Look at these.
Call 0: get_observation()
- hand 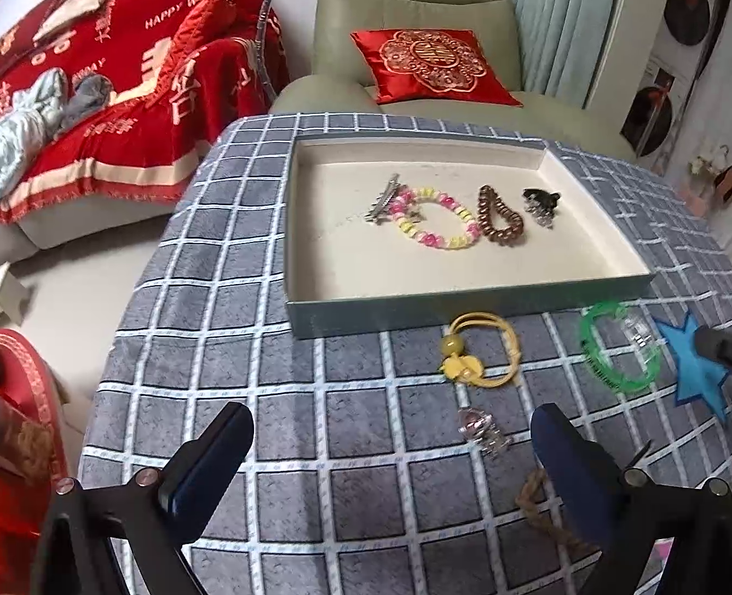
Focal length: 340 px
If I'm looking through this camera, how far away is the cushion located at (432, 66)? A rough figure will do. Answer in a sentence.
Seen from the camera, the cushion located at (432, 66) lies at a depth of 76 centimeters.
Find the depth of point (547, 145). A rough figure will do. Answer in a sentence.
The range from the camera to point (547, 145) is 41 centimeters.
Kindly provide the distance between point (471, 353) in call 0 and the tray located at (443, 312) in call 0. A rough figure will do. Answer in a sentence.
The direct distance between point (471, 353) in call 0 and the tray located at (443, 312) in call 0 works out to 3 centimeters.
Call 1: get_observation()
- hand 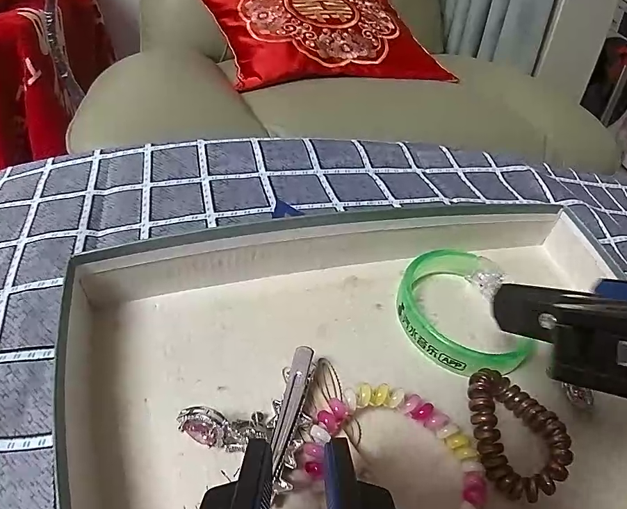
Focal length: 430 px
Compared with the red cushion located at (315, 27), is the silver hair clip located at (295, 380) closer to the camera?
yes
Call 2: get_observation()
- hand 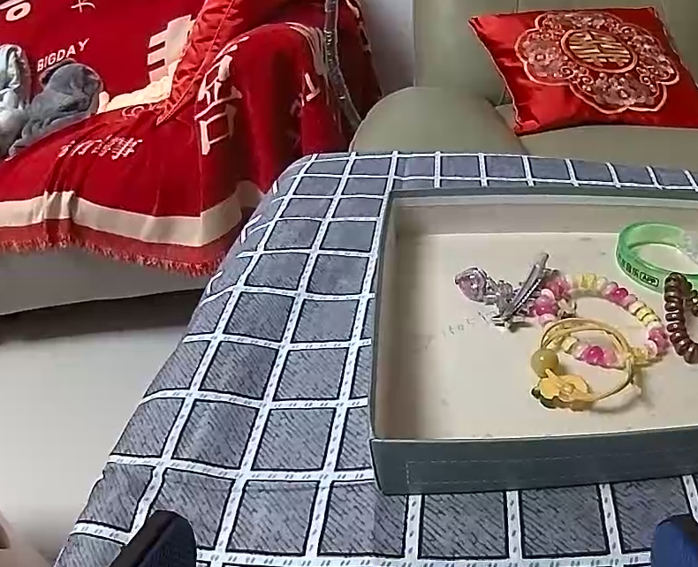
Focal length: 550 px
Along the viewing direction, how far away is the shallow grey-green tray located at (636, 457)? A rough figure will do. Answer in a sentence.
The shallow grey-green tray located at (636, 457) appears at a camera distance of 18 centimeters.
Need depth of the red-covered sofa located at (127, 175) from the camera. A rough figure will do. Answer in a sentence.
From the viewpoint of this photo, the red-covered sofa located at (127, 175) is 95 centimeters away.
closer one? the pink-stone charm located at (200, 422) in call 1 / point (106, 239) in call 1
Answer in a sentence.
Between point (106, 239) in call 1 and the pink-stone charm located at (200, 422) in call 1, the nearer to the camera turns out to be the pink-stone charm located at (200, 422) in call 1.
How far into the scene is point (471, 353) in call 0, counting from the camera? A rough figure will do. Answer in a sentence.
Relative to the camera, point (471, 353) in call 0 sits at a depth of 19 centimeters.
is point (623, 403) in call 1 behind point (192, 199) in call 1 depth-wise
no
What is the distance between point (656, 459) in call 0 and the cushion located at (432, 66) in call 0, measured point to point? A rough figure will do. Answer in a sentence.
In the real scene, point (656, 459) in call 0 and the cushion located at (432, 66) in call 0 are separated by 96 centimeters, point to point.
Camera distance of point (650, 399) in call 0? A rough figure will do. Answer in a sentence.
The distance from the camera to point (650, 399) in call 0 comes out to 17 centimeters.
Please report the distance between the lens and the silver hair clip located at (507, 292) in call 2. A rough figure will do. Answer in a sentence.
The picture puts the silver hair clip located at (507, 292) in call 2 at a depth of 29 centimeters.
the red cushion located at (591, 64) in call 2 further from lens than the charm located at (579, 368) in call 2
yes
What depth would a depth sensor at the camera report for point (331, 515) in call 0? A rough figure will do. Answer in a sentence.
The camera sees point (331, 515) in call 0 at a depth of 14 centimeters.
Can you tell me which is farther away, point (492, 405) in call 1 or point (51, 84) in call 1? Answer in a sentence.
Between point (492, 405) in call 1 and point (51, 84) in call 1, the object deeper in the scene is point (51, 84) in call 1.
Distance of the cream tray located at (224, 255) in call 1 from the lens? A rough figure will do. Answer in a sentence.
From where the picture was taken, the cream tray located at (224, 255) in call 1 is about 19 centimeters away.
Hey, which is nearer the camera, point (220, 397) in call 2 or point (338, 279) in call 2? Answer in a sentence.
In the depth comparison of point (220, 397) in call 2 and point (338, 279) in call 2, the closer one is point (220, 397) in call 2.
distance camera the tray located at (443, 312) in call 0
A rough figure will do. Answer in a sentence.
The camera sees the tray located at (443, 312) in call 0 at a depth of 19 centimeters.
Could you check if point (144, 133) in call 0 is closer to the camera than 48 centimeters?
no
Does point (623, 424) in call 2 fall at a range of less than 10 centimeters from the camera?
no
